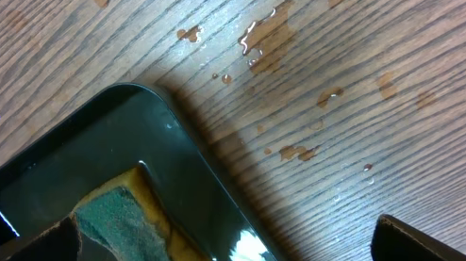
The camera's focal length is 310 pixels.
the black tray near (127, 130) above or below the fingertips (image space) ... above
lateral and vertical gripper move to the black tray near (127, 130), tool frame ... left 6.8 cm, down 2.4 cm
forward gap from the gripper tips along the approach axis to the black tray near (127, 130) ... 11.7 cm
